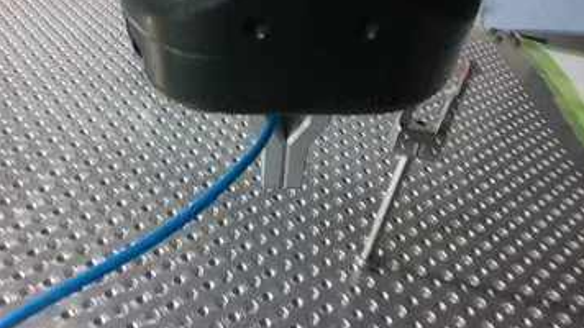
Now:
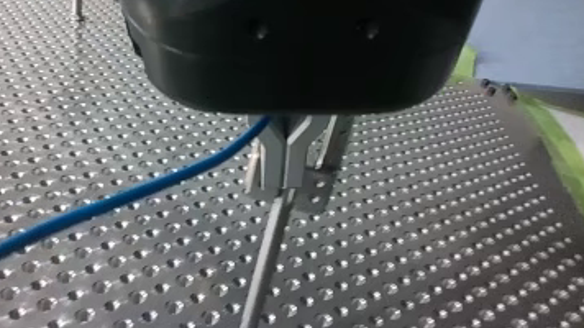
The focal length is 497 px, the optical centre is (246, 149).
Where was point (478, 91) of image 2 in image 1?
[486, 39]
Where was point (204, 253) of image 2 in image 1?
[315, 190]
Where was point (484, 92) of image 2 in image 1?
[492, 40]
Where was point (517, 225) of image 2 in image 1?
[530, 152]
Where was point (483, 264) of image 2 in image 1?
[508, 183]
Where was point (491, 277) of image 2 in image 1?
[515, 192]
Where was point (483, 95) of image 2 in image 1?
[491, 43]
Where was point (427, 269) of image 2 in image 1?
[469, 190]
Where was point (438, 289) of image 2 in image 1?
[480, 203]
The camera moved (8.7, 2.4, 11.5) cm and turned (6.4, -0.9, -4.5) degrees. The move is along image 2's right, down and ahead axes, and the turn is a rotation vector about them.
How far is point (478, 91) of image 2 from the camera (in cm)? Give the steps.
In image 1: (486, 39)
Lens distortion: small
Without the rotation = (486, 39) rotated by (-6.4, 0.9, 4.5) degrees = (497, 115)
Shift in y = 115 − 91 = 24 px
Pixels from centre = 115 − 149 = -34 px
Depth = (focal length × move down − pixels from centre × move ahead) ÷ shift = (497 × 2.4 − (-34) × 11.5) ÷ 24 = (1192.8 − (-391)) ÷ 24 = 1583.8 ÷ 24 = 66.0 cm
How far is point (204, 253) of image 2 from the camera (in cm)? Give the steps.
In image 1: (315, 190)
Lens distortion: small
Without the rotation = (315, 190) rotated by (-6.4, 0.9, 4.5) degrees = (318, 252)
Shift in x = 318 − 204 = 114 px
Pixels from centre = 318 − 246 = 72 px
Depth = (focal length × move right − pixels from centre × move ahead) ÷ shift = (497 × 8.7 − 72 × 11.5) ÷ 114 = (4323.9 − 828) ÷ 114 = 3495.9 ÷ 114 = 30.7 cm
